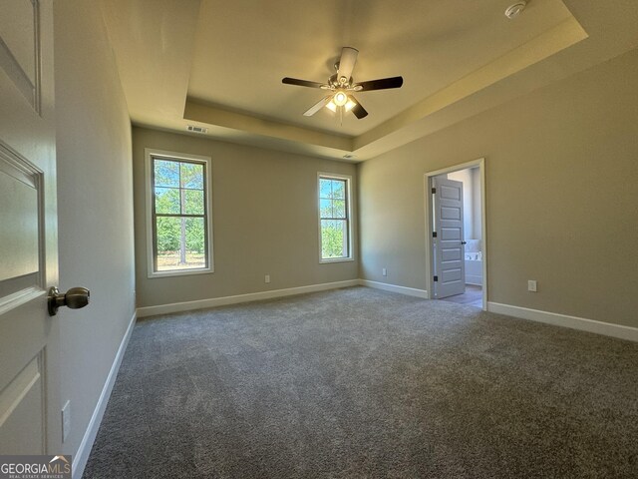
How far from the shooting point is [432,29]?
2.41 meters

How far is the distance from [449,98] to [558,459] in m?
3.48

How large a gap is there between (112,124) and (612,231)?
4.73 metres

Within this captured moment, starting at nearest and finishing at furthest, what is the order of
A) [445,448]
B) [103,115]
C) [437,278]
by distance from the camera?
[445,448], [103,115], [437,278]

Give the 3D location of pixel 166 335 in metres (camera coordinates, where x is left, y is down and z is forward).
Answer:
(1.70, 1.07, 3.03)

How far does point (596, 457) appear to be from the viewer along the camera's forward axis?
1.29m

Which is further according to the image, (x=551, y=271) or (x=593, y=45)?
(x=551, y=271)

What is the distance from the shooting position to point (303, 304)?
4.27 metres

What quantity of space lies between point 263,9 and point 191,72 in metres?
1.21

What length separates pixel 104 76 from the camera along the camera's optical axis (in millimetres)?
1989

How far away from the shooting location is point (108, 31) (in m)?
2.12

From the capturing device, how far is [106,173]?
80.0 inches

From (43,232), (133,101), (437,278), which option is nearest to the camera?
(43,232)

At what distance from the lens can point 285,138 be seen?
4336 mm

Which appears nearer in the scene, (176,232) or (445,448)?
(445,448)

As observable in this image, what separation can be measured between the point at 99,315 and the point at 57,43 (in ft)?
4.82

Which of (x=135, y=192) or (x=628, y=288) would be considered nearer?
(x=628, y=288)

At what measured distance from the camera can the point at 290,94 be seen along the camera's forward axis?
3.44 m

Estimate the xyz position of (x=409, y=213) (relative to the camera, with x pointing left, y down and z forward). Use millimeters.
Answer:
(-1574, -461, 4730)

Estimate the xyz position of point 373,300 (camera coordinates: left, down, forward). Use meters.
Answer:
(-0.89, 1.00, 4.43)

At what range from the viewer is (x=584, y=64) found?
105 inches

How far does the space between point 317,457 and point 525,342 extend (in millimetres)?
2380

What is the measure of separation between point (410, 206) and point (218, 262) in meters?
3.35
